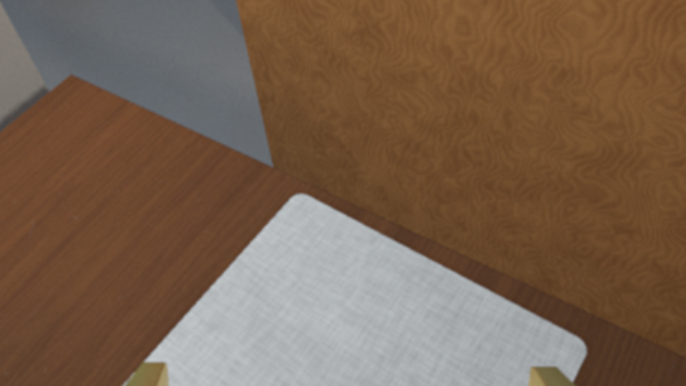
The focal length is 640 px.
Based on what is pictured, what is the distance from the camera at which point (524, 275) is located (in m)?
0.902

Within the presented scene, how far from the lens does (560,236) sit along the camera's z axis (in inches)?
31.59

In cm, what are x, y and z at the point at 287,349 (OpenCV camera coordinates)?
(-3.7, 10.2, 42.3)

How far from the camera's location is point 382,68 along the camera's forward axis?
0.757 m

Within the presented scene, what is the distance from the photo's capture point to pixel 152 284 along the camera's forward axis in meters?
0.460

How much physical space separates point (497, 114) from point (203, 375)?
17.46 inches

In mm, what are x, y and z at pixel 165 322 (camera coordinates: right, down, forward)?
(-123, 89, 440)

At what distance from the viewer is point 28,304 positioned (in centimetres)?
45.5

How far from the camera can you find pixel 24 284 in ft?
1.528

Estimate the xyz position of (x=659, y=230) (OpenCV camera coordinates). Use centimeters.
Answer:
(33.2, 3.9, 70.9)

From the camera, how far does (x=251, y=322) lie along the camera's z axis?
17.20 inches

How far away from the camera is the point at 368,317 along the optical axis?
434 millimetres

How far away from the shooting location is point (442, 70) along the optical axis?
0.708 meters
